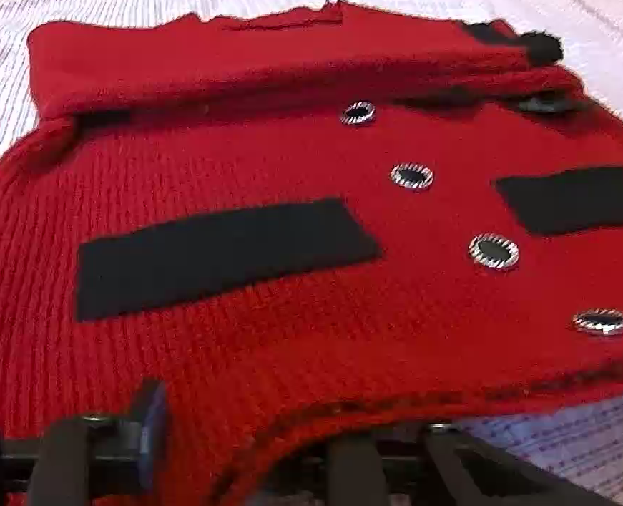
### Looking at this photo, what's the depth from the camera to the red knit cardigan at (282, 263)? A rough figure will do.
20 centimetres.

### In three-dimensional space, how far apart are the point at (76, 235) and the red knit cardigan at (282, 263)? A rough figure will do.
9 centimetres.

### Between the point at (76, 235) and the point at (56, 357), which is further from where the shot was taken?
The point at (76, 235).

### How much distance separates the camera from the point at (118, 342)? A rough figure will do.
16 centimetres.

